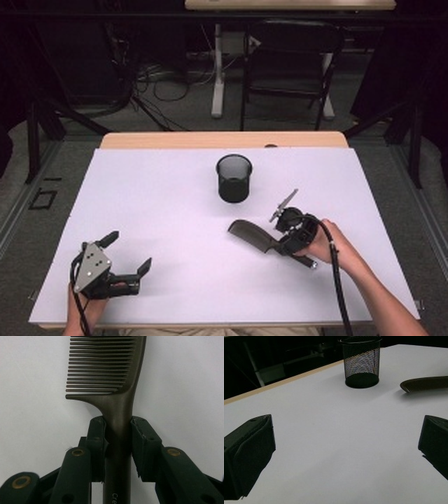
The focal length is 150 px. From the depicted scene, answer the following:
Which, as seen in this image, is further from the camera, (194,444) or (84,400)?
(194,444)

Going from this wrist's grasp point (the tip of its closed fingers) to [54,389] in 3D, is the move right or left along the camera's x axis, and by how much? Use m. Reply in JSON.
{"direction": "left", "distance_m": 0.050}

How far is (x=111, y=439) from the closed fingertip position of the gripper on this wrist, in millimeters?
22

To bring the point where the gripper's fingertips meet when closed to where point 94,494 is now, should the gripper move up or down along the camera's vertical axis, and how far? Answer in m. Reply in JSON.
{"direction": "down", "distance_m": 0.048}

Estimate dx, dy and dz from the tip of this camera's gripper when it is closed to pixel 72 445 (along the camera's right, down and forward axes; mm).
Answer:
(-35, 14, 8)

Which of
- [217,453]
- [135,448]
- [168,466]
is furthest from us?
[217,453]

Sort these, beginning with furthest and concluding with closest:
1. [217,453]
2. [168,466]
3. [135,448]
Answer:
[217,453] → [135,448] → [168,466]

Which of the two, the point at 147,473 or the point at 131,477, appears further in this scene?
the point at 131,477

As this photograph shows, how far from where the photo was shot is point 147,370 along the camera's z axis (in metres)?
0.12

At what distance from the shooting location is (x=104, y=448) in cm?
7.8

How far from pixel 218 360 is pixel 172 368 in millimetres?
34

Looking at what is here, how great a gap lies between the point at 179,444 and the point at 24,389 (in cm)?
13.1

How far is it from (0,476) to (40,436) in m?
0.05

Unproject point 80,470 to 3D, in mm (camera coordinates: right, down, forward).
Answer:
(-12, 19, 58)

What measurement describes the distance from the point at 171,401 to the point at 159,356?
0.119ft

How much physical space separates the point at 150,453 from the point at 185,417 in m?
0.06

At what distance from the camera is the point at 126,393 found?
0.297ft

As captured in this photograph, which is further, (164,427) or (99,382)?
(164,427)

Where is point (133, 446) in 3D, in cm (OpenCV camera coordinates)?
(1.2, 1.5, 9.0)

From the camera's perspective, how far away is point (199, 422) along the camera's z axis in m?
0.12

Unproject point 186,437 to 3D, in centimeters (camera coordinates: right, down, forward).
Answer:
(5.7, 1.4, 11.9)

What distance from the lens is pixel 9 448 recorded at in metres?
0.12

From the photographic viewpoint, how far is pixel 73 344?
0.10 m

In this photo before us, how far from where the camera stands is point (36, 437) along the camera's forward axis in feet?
0.40

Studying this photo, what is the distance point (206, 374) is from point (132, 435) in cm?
7.9

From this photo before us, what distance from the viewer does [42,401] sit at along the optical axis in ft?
0.40

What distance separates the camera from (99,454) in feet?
0.24
